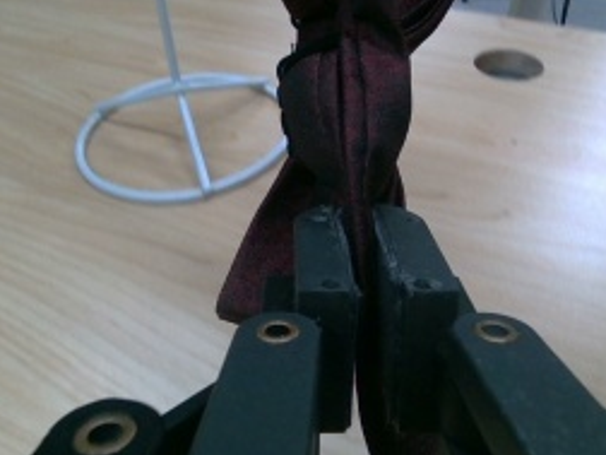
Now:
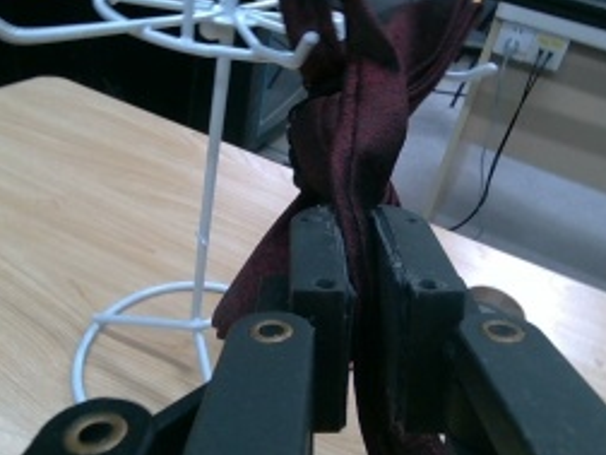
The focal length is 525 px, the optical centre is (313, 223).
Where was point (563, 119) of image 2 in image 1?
out of view
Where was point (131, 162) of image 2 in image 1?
[137, 2]
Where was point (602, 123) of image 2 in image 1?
out of view
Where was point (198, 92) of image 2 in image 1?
out of view
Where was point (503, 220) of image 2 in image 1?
hidden
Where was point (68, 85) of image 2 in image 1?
out of view
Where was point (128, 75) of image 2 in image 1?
out of view
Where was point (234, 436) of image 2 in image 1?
on the gripper
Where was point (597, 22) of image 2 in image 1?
out of view
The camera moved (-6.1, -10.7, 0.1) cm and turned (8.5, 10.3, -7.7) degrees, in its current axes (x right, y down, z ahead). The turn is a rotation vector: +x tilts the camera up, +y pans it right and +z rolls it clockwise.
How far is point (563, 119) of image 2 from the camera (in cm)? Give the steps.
Same point in image 1: out of view, so can't triangulate
Depth ≈ 137.2 cm
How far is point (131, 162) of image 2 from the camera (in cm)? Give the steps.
Same point in image 1: (137, 2)
Lens distortion: small
With the camera's turn undone = (137, 2) rotated by (-8.5, -10.3, 7.7) degrees = (65, 48)
Shift in y = 48 - 162 = -114 px
Pixels from centre = 48 - 223 = -175 px
Depth = (focal length * move down - pixels from centre * move ahead) / shift = (525 * (-10.7) - (-175) * 0.1) / (-114) = (-5617.5 - (-17.5)) / (-114) = -5600 / (-114) = 49.1 cm
